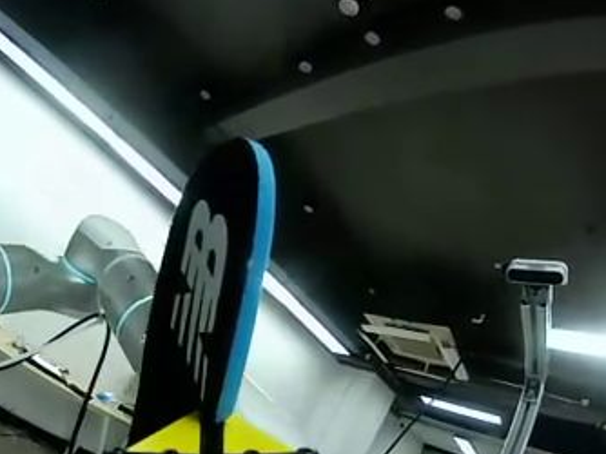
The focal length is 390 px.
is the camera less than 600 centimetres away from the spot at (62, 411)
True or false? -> true
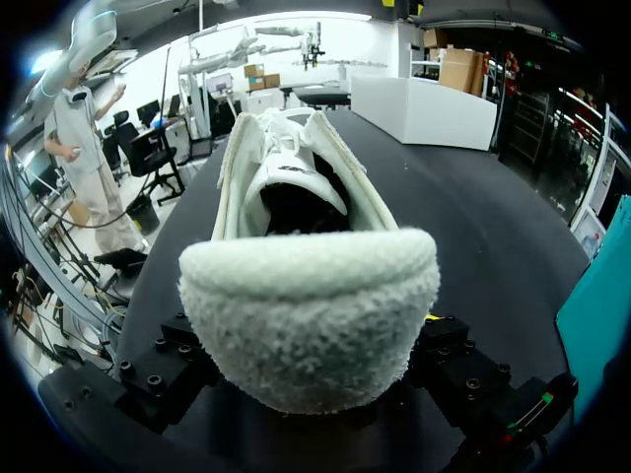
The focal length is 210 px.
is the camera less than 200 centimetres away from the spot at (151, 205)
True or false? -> true
